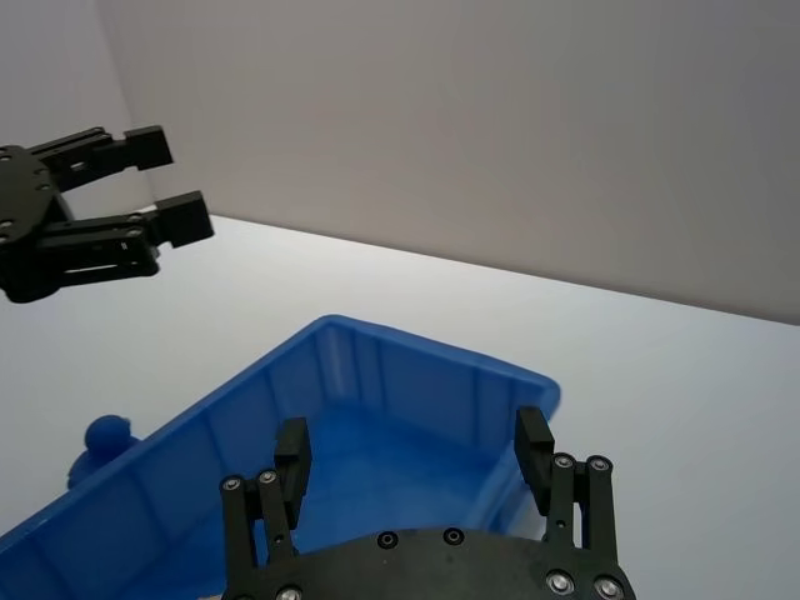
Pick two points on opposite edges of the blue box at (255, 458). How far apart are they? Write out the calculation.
Real size ≈ 26.1 cm
Endpoints: (52, 503), (559, 393)
Apparent size = √((559 - 52)² + (503 - 393)²) = 519 px
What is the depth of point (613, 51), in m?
0.421
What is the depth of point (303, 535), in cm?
28.5
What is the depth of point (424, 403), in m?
0.340
